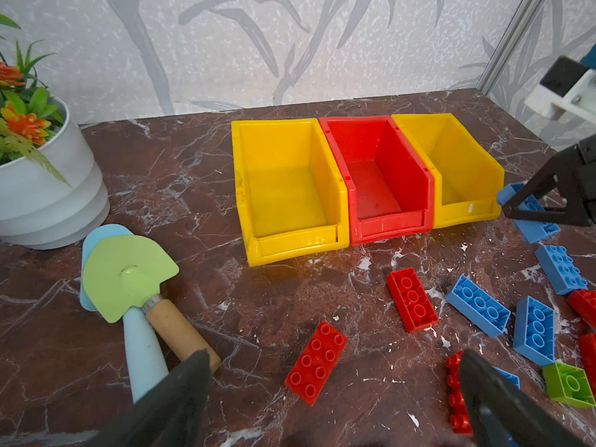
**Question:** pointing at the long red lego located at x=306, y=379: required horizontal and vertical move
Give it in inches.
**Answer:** 1 inch to the left, 5 inches down.

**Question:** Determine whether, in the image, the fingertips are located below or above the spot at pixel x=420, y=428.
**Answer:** The fingertips appear above the spot at pixel x=420, y=428 in the image.

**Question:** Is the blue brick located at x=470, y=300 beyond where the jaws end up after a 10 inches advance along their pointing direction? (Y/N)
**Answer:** N.

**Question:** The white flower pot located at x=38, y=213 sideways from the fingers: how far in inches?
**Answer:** 11 inches to the left.

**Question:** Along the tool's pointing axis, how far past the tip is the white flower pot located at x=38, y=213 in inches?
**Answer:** Roughly 6 inches.

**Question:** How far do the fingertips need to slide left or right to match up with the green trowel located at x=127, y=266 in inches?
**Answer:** 8 inches to the left.

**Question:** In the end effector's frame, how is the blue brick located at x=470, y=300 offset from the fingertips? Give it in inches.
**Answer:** Move the gripper 7 inches to the right, 5 inches down and 7 inches forward.

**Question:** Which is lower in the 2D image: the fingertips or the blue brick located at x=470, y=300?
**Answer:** In the 2D image, the fingertips appear lower than the blue brick located at x=470, y=300.

